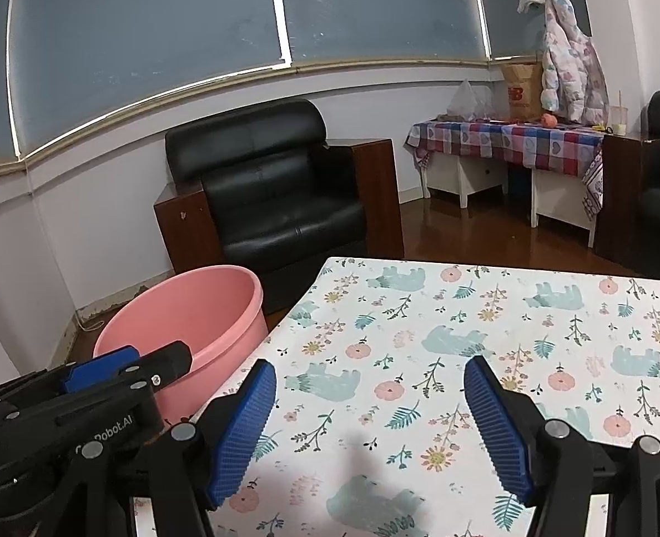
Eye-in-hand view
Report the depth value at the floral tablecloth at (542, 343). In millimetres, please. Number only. 251
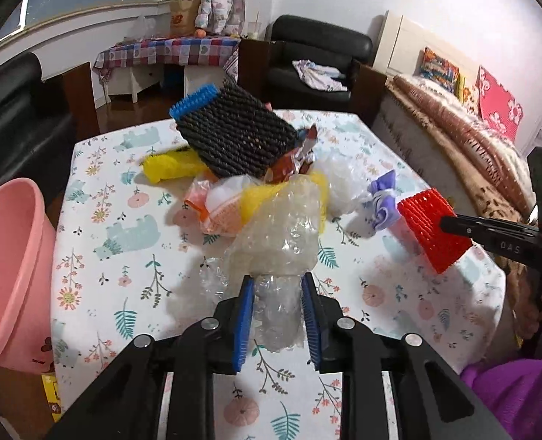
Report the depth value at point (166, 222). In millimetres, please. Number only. 184
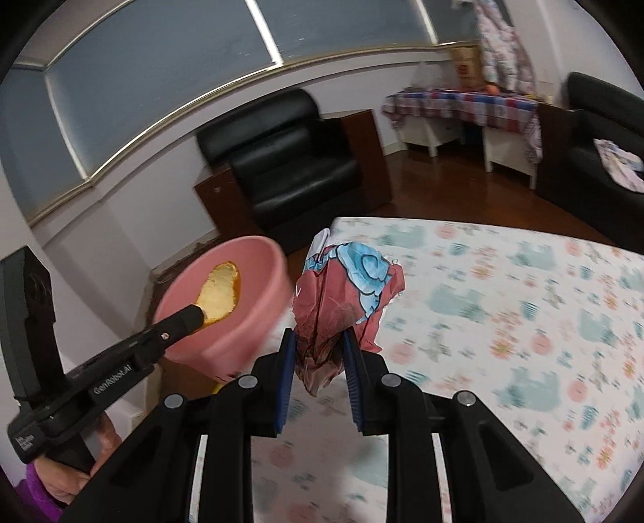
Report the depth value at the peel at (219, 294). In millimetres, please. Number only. 174
